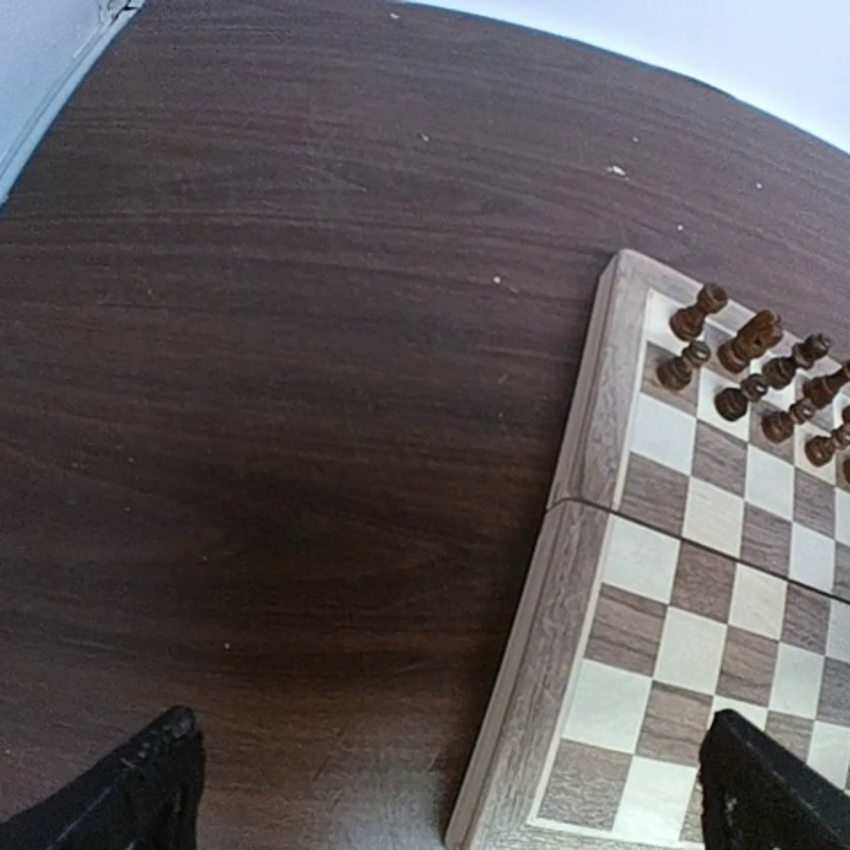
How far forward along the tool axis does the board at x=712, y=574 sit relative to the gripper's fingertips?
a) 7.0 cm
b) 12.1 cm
b) 12.1 cm
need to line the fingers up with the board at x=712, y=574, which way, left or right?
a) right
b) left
a) right
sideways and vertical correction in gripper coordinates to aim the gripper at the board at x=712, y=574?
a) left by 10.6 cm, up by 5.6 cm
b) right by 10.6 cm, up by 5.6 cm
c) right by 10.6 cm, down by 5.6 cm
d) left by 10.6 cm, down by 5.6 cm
c) right by 10.6 cm, down by 5.6 cm
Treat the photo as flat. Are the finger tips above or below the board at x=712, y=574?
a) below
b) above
a) below
